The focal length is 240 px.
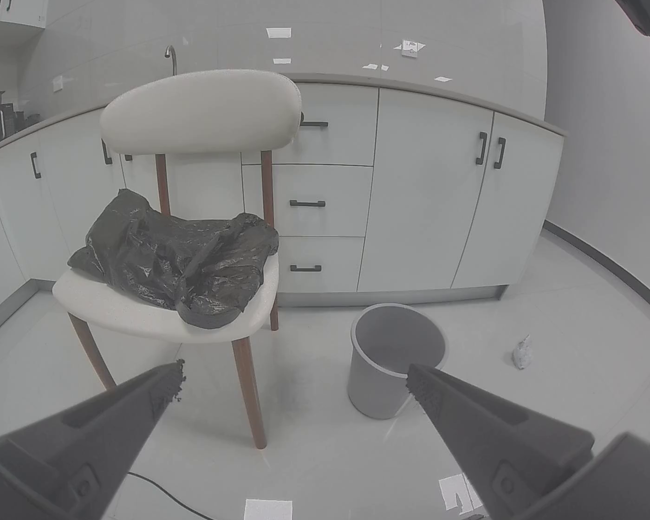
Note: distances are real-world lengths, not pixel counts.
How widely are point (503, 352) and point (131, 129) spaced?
1.316m

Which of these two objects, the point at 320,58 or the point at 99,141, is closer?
the point at 99,141

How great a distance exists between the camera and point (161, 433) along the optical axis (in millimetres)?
438

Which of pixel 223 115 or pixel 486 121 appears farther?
pixel 486 121

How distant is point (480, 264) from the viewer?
881mm

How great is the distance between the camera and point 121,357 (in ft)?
1.957

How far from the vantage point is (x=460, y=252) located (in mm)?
836

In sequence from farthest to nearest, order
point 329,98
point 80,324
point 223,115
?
point 329,98 → point 223,115 → point 80,324

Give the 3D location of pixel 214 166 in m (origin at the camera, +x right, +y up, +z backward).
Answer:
(-0.300, 0.258, -0.592)

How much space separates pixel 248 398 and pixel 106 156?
774 mm

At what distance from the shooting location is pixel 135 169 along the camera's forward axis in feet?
1.810

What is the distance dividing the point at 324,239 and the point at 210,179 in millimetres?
384

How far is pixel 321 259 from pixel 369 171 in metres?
0.309

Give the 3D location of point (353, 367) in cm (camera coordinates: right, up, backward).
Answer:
(7.1, -25.3, -54.4)

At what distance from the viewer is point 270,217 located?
611 millimetres

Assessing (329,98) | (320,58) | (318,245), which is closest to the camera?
(329,98)

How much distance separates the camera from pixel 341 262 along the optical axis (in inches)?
31.35

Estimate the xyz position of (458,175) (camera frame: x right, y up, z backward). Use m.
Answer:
(0.424, 0.257, -0.691)

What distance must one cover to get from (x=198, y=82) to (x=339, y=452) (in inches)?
35.48

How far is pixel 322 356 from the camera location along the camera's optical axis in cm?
73.8

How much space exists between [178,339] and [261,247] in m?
0.207

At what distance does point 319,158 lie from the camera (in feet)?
2.041
